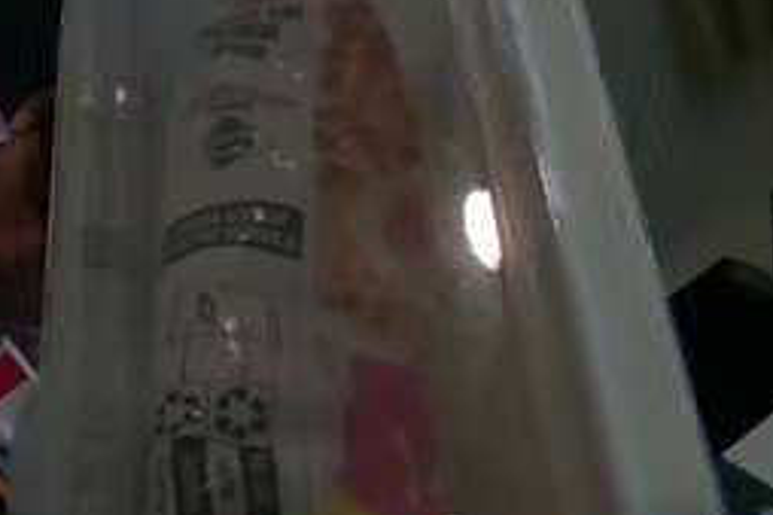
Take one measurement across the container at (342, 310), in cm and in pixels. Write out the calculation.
Physical size ≈ 5.2 cm
Edges: (31, 404), (640, 221)
Size in pixels = √((640 - 31)² + (404 - 221)²) = 636 px
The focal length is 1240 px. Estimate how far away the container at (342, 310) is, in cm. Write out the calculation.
Distance = focal length × physical size / size in pixels = 1240 × 5.2 / 636 = 10.1 cm
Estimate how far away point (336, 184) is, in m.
0.122
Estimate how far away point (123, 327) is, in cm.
11.3
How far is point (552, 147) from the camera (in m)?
0.095
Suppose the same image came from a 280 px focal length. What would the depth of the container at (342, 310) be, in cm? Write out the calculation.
Distance = focal length × physical size / size in pixels = 280 × 5.2 / 636 = 2.3 cm
